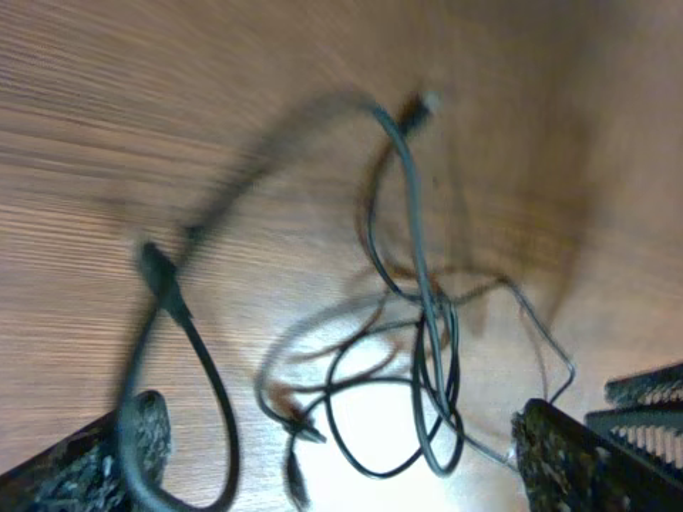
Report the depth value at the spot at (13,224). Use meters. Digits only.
0.179

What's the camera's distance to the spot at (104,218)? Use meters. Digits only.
0.191

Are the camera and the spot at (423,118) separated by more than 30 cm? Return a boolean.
false

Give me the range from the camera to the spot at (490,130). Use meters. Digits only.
0.257

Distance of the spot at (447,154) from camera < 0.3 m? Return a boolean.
true

